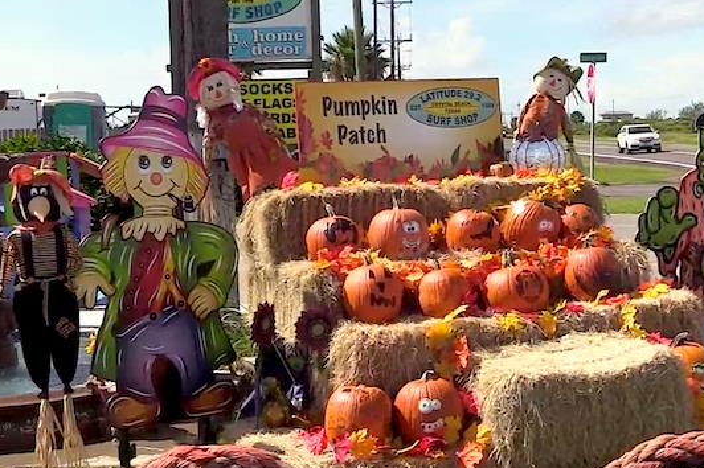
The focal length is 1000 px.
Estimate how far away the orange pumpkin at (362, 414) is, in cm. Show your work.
Edges: (324, 415), (392, 415)
Physical size ≈ 35.0 cm
Apparent size = 392 - 324 = 68 px
Depth = focal length * physical size / apparent size = 1000 * 35.0 / 68 = 514.7 cm
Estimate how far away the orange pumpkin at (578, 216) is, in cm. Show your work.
Edges: (561, 218), (598, 218)
Physical size ≈ 25.0 cm
Apparent size = 598 - 561 = 37 px
Depth = focal length * physical size / apparent size = 1000 * 25.0 / 37 = 675.7 cm
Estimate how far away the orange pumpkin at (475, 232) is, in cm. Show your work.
Edges: (444, 230), (499, 230)
Physical size ≈ 36.2 cm
Apparent size = 499 - 444 = 55 px
Depth = focal length * physical size / apparent size = 1000 * 36.2 / 55 = 658.2 cm
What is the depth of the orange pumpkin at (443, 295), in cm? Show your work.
Edges: (417, 289), (470, 289)
Physical size ≈ 30.3 cm
Apparent size = 470 - 417 = 53 px
Depth = focal length * physical size / apparent size = 1000 * 30.3 / 53 = 571.7 cm
